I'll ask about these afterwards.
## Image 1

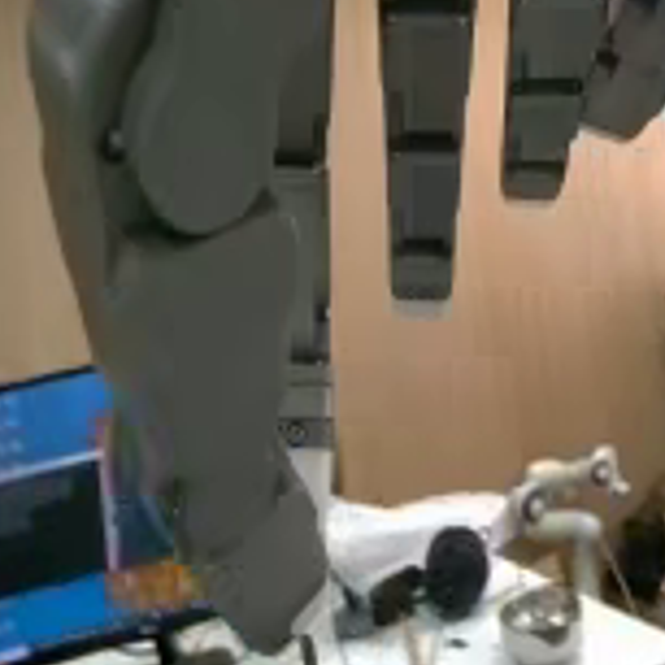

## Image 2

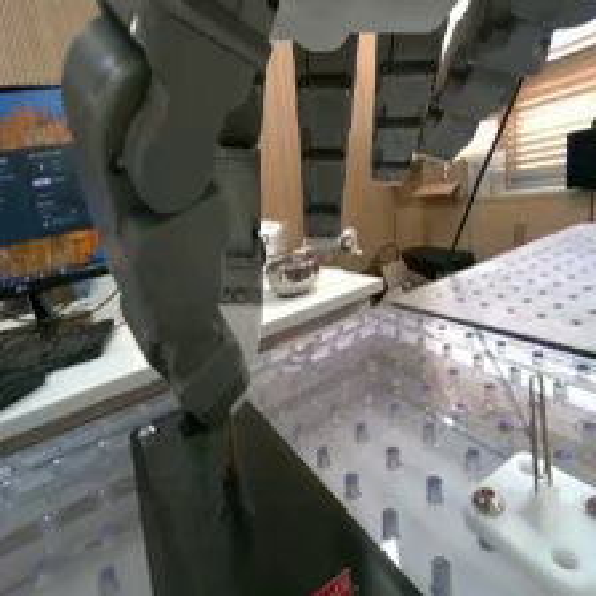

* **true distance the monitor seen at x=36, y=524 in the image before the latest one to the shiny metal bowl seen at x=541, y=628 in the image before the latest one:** 0.7 metres
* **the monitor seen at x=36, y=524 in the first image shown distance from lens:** 0.9 metres
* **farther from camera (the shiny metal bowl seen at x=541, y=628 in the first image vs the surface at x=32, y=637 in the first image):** The surface at x=32, y=637 in the first image
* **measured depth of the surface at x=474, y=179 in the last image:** 2.7 metres
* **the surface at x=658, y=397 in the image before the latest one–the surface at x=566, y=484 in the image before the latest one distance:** 0.9 metres
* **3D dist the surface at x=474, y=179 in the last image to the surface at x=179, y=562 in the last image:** 3.0 metres
